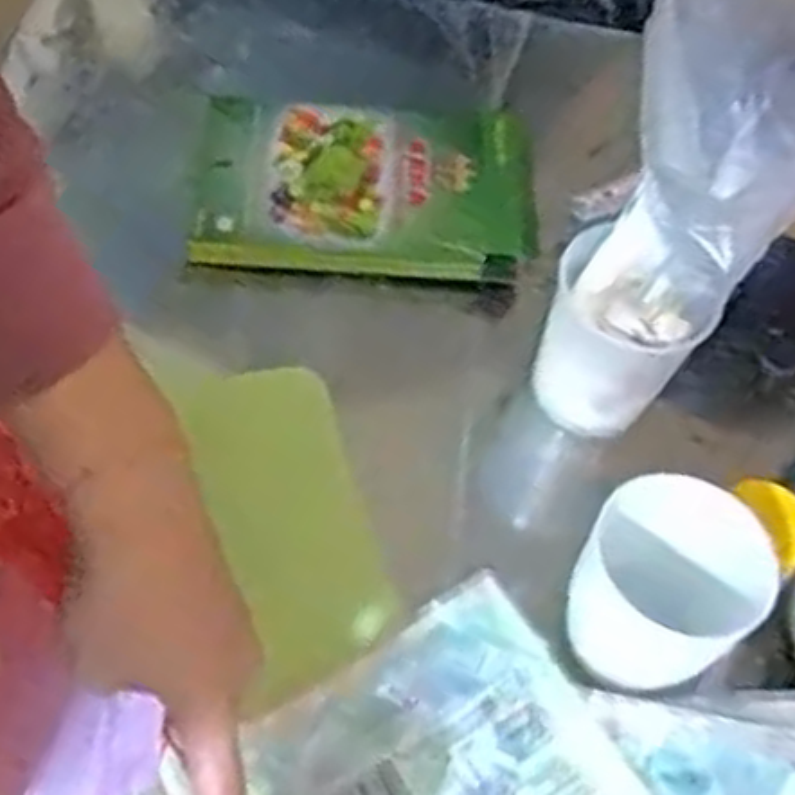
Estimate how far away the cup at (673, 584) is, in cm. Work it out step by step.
Opposite edges: (669, 473), (669, 691)
Actual span ≈ 9.9 cm
Apparent span = 691 - 473 = 218 px
Focal length ≈ 1210 px
Depth = focal length * actual span / apparent span = 1210 * 9.9 / 218 = 54.9 cm
